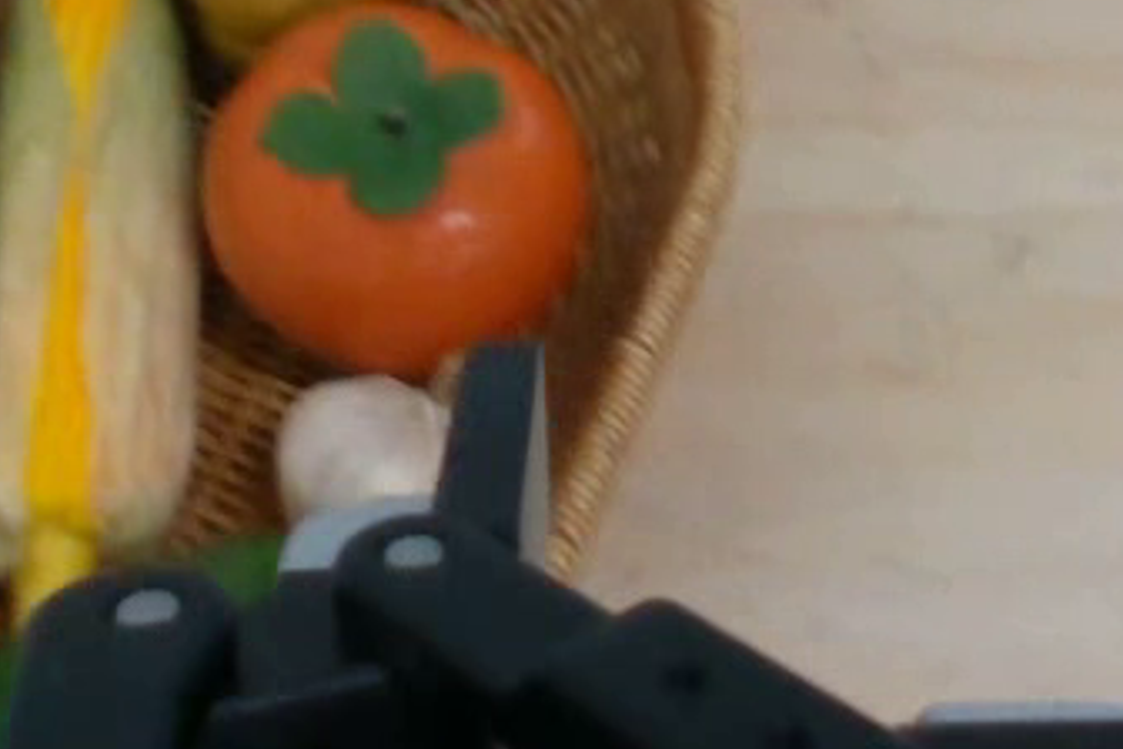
For the garlic at <359, 436> to reach the location of the persimmon at <396, 178>, what distances along the camera's left/right, up/down and forward/back are needed?
=> 7 millimeters to the right; 57 millimeters up; 9 millimeters forward.
Hey, quick question: would the persimmon at <396, 178> be too wide for the gripper if the fingers open to 200 millimeters? True or false?
=> False.
